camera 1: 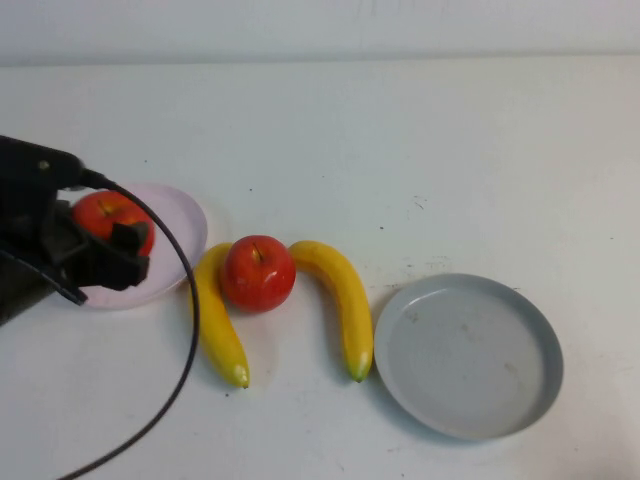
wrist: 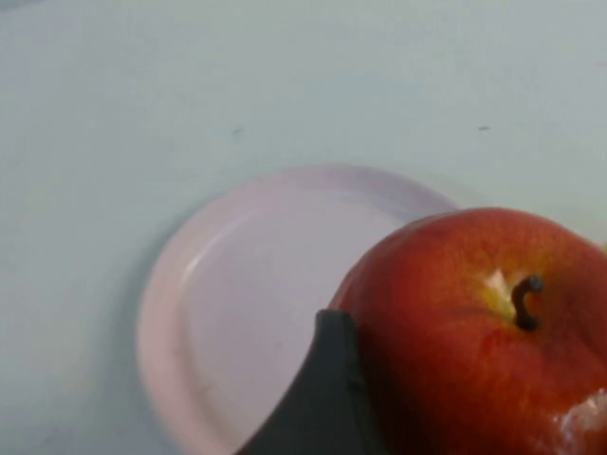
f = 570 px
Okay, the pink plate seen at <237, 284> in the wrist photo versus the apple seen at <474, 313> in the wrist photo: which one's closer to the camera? The apple
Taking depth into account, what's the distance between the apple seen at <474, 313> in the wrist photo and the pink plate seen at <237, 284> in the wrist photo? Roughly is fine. About 23 centimeters
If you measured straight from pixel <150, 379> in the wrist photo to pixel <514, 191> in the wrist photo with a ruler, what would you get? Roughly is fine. About 22 centimeters
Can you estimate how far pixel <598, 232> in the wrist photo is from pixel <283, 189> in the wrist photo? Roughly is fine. About 17 centimeters
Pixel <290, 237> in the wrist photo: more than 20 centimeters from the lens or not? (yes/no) Yes
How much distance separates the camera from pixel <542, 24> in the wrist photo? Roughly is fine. About 40 centimeters
